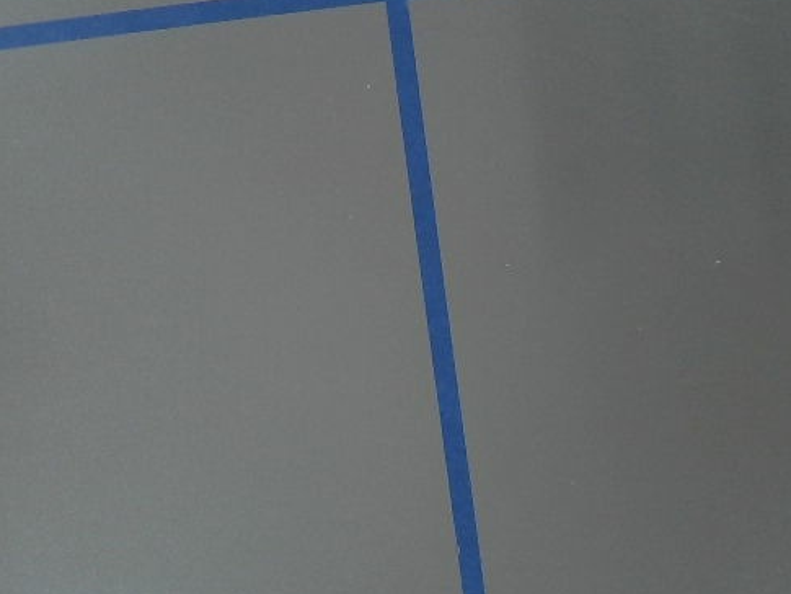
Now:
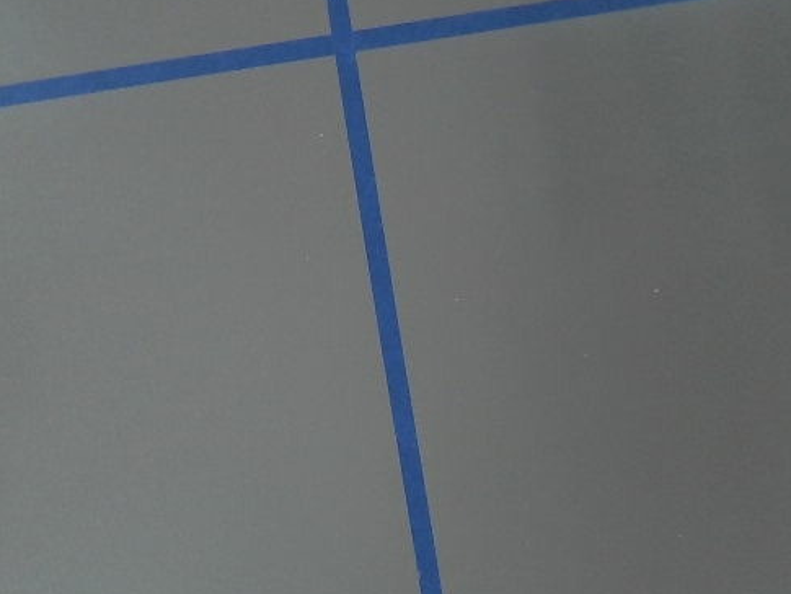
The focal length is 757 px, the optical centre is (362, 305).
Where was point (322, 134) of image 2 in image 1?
[369, 86]
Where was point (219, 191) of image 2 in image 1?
[259, 143]
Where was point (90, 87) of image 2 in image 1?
[124, 28]
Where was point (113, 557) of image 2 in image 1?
[138, 525]
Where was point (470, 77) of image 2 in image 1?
[528, 29]
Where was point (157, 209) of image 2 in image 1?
[192, 160]
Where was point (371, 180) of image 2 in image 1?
[420, 136]
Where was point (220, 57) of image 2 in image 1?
[264, 0]
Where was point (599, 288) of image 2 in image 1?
[656, 257]
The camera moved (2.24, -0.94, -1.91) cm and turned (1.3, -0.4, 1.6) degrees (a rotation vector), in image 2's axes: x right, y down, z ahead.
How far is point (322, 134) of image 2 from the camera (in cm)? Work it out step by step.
Same point in image 1: (369, 86)
Lens distortion: small
Without the rotation = (369, 86) rotated by (-1.3, 0.4, -1.6) degrees = (368, 104)
Disparity in x = 368 - 322 = 46 px
Pixels from centre = 368 - 362 = 6 px
Depth = (focal length · move right - pixels from centre · move ahead) / disparity = (757 · 2.24 - 6 · (-1.91)) / 46 = (1695.68 - (-11.46)) / 46 = 1707.14 / 46 = 37.1 cm
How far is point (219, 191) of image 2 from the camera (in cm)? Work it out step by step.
Same point in image 1: (259, 143)
Lens distortion: small
Without the rotation = (259, 143) rotated by (-1.3, 0.4, -1.6) degrees = (261, 164)
Disparity in x = 261 - 219 = 42 px
Pixels from centre = 261 - 362 = -101 px
Depth = (focal length · move right - pixels from centre · move ahead) / disparity = (757 · 2.24 - (-101) · (-1.91)) / 42 = (1695.68 - 192.91) / 42 = 1502.77 / 42 = 35.8 cm
